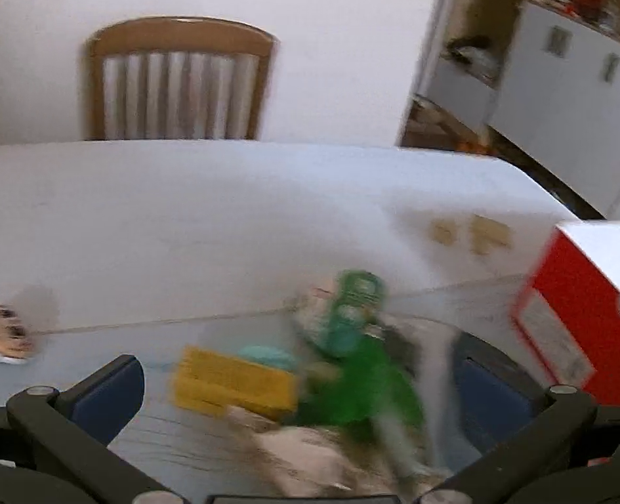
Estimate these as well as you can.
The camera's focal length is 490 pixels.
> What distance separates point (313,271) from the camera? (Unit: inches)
17.8 in
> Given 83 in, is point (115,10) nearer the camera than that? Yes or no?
Yes
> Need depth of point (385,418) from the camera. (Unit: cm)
29.4 cm
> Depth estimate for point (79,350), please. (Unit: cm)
32.4 cm
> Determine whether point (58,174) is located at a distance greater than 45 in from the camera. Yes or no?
No
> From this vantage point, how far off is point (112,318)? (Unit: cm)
35.6 cm
